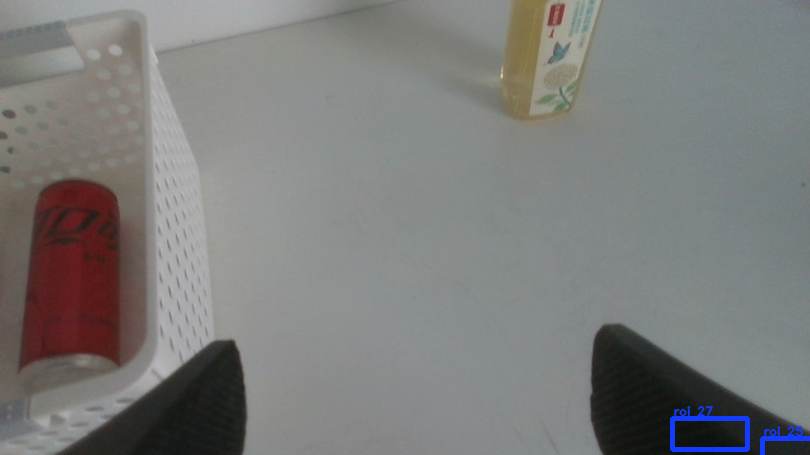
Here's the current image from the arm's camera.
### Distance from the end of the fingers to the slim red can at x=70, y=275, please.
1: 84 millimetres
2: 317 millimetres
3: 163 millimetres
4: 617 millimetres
2

